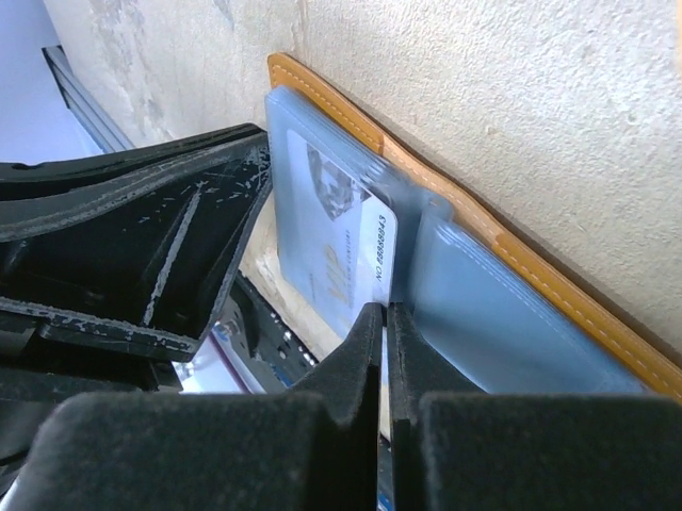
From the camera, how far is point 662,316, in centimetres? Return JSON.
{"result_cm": 8.6}
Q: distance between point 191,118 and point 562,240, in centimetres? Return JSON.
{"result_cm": 21.8}
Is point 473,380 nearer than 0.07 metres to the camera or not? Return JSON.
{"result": false}
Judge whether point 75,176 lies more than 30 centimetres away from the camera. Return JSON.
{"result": false}
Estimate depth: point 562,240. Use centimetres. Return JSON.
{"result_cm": 9.8}
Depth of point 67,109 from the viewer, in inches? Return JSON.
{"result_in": 22.0}
